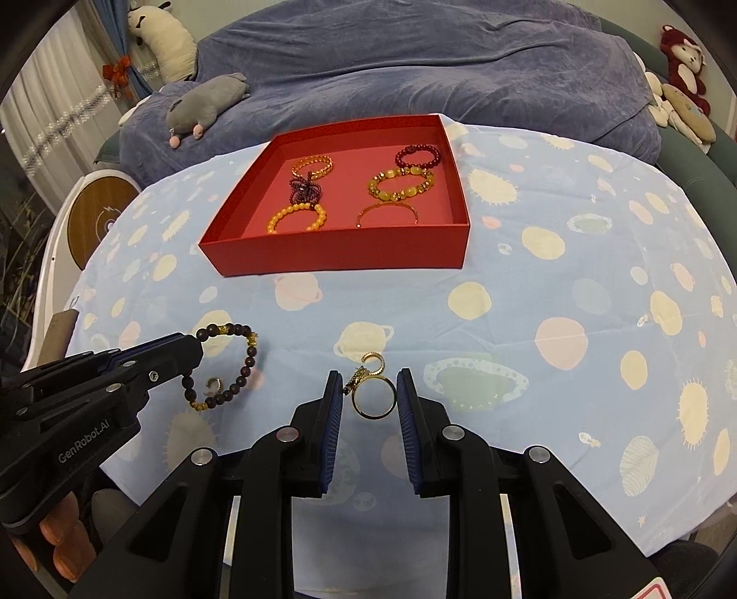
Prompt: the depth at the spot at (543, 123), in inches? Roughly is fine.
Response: 24 in.

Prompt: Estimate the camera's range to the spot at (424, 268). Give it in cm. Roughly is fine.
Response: 24 cm.

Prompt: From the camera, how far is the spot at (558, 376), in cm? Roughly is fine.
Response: 17 cm.

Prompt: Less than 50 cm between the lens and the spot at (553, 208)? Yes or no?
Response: Yes.

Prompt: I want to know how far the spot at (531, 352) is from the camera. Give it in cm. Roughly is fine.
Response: 18 cm.

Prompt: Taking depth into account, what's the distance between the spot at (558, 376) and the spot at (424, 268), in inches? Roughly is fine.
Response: 5 in.

